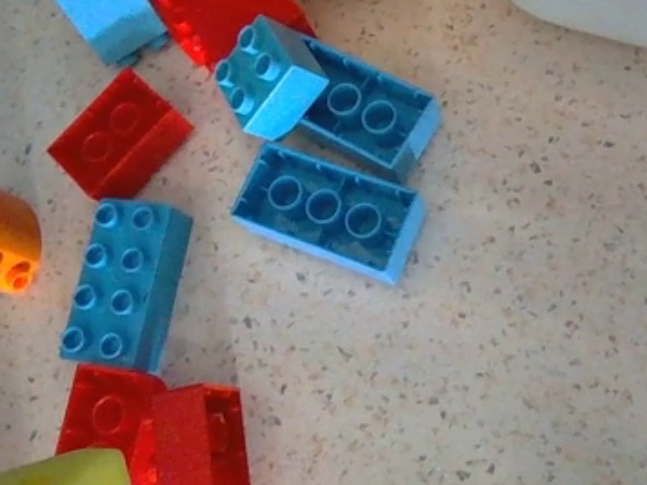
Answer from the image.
**Question:** If I poke the blue brick at column 135, row 253 on its right side, will it slide toward the centre of the photo?
**Answer:** no

**Question:** Which side of the image, right or left, is nearer to the blue brick at column 135, row 253?
**Answer:** left

